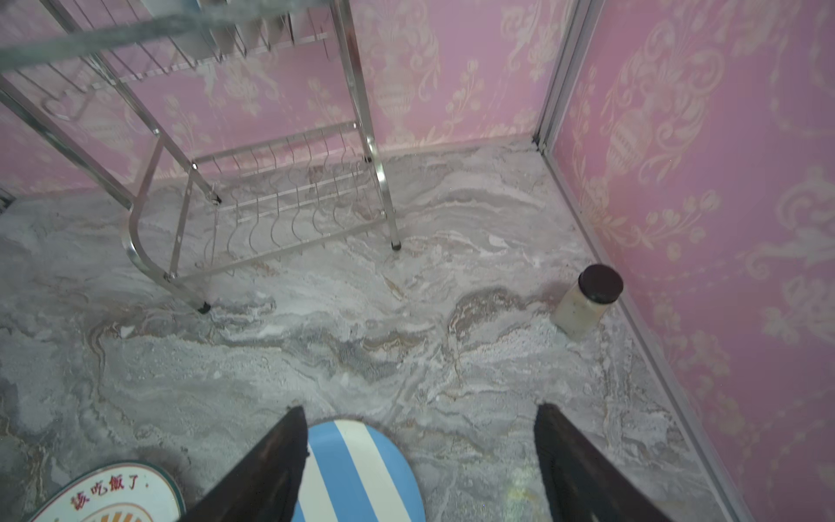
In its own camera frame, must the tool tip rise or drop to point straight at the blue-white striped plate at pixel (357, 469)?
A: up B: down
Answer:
B
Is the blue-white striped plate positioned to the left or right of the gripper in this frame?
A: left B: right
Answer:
A
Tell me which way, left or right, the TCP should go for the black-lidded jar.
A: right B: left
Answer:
A
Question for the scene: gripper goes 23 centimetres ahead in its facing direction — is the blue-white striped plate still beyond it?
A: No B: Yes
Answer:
A
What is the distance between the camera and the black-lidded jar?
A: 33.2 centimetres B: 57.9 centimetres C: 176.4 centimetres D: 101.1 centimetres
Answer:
A
